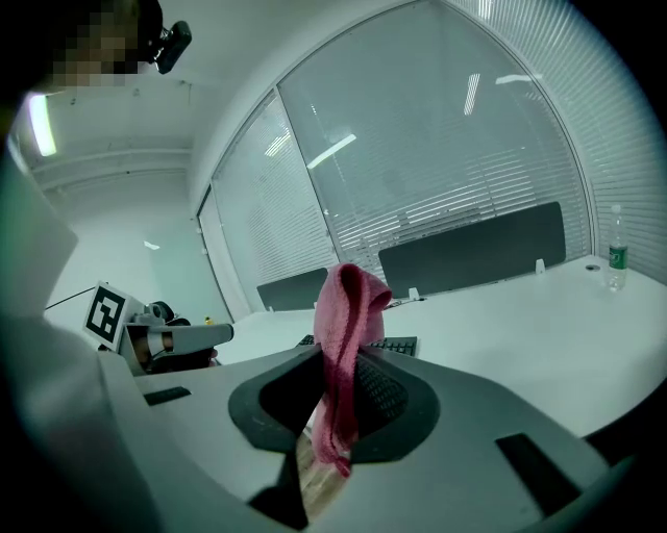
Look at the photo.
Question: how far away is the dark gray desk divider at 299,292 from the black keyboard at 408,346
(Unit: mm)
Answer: 776 millimeters

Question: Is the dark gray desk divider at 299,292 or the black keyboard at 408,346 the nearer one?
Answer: the black keyboard

